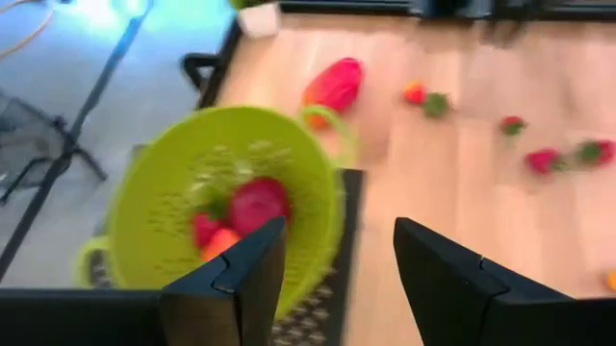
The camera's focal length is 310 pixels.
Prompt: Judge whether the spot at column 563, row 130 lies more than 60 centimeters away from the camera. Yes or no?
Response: No

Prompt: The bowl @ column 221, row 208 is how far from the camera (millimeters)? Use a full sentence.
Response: Measured from the camera, the bowl @ column 221, row 208 is 249 millimeters away.

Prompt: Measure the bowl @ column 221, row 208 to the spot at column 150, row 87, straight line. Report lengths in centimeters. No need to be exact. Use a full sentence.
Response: In the real scene, the bowl @ column 221, row 208 and the spot at column 150, row 87 are separated by 174 centimeters, point to point.

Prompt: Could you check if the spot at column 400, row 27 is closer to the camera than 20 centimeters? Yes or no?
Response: No

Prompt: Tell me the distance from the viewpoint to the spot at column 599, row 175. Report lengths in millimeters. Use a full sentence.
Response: The range from the camera to the spot at column 599, row 175 is 394 millimeters.

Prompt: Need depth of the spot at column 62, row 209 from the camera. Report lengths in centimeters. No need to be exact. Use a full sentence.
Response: The distance from the camera to the spot at column 62, row 209 is 144 centimeters.

